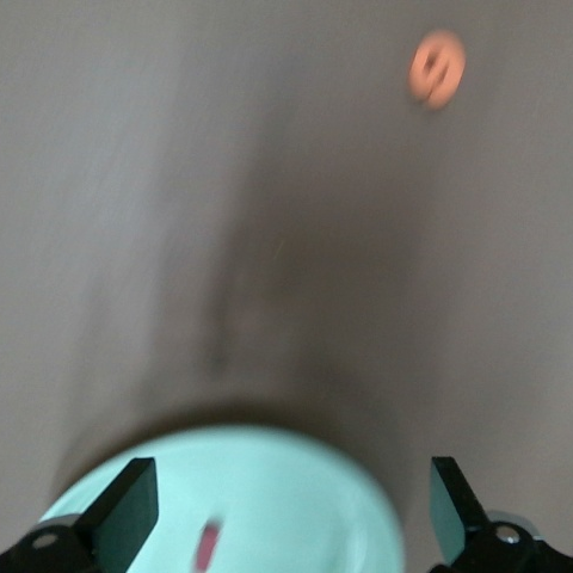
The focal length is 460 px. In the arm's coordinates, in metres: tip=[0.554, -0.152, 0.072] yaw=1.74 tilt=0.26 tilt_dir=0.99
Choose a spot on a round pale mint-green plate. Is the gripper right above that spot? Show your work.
Round pale mint-green plate: at (287, 503)
Spot straight below the gripper: (275, 373)
Offset right in the picture ≈ 0.002 m
Offset up in the picture ≈ -0.070 m
Picture right, in the arm's axes = (cos(yaw), sin(yaw)) = (cos(1.74), sin(1.74)) = (-0.168, 0.986)
Picture up, in the arm's axes = (-sin(yaw), cos(yaw)) = (-0.986, -0.168)
Move = offset right × picture right + offset up × picture up = 0.002 × (-0.168, 0.986) + (-0.070) × (-0.986, -0.168) = (0.069, 0.014) m
New position = tip + move = (0.554, -0.152) + (0.069, 0.014) = (0.623, -0.138) m
Distance to move = √(0.069² + 0.014²) = 0.070 m
Lined up (within 0.02 m)? 0.070 ≥ 0.02, so no
